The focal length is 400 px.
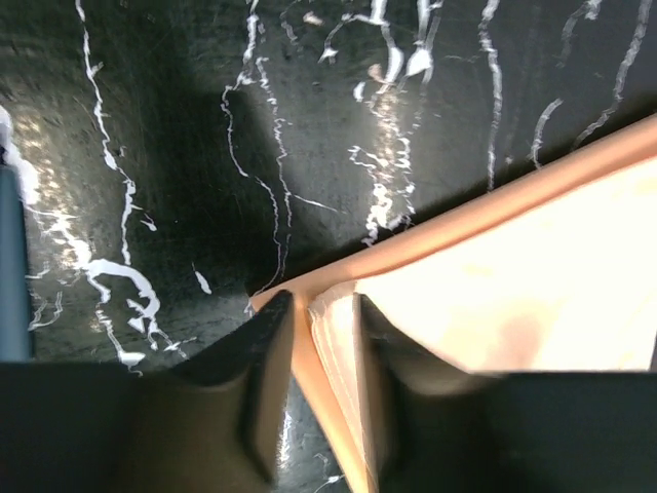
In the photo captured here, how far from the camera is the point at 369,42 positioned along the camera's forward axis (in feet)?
0.421

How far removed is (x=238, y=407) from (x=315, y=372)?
10.3 centimetres

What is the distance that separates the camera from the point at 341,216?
0.500 ft

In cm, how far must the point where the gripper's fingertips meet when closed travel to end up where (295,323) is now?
1.6

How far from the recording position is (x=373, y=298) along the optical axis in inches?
6.49

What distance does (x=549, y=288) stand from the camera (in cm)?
20.6

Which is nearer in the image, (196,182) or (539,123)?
(196,182)

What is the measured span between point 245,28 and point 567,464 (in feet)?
0.405

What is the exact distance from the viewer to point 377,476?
0.095 meters

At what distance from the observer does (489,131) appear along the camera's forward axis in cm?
16.1

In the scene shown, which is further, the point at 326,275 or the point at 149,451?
the point at 326,275

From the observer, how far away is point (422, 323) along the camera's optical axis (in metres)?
0.188

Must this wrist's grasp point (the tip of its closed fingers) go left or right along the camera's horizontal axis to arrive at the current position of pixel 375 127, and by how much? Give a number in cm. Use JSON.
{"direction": "right", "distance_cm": 1.8}

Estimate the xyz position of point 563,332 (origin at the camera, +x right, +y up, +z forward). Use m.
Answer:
(0.136, -0.048, 0.232)

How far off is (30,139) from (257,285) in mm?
82

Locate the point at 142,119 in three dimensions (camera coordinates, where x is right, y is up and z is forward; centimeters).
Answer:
(-5.4, 3.8, 11.4)

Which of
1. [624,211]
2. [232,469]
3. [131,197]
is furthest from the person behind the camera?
[624,211]

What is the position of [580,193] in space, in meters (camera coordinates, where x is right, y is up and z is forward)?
(0.110, 0.025, 0.175)

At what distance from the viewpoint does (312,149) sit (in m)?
0.137

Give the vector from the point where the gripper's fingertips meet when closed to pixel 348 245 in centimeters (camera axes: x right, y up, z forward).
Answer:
(0.9, 2.1, 1.0)

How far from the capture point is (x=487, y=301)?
7.71 inches

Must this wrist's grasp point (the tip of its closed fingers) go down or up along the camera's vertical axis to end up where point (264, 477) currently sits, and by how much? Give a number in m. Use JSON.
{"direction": "down", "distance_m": 0.038}

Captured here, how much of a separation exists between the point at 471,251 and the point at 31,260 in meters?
0.161

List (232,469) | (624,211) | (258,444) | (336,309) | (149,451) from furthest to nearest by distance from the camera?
(624,211)
(336,309)
(258,444)
(232,469)
(149,451)

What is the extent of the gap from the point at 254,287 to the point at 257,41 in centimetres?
8.3

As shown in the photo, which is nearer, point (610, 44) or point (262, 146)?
point (262, 146)

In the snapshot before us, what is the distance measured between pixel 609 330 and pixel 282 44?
0.844ft
